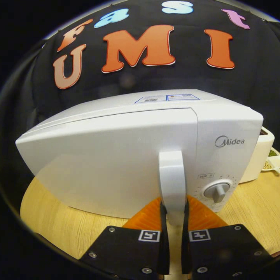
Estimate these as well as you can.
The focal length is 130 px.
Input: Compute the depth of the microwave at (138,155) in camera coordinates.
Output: The camera is 12.1 cm from the microwave at (138,155).
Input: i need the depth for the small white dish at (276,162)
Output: It's 23.0 cm away.
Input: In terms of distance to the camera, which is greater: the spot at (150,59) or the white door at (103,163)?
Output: The spot at (150,59) is the more distant one.
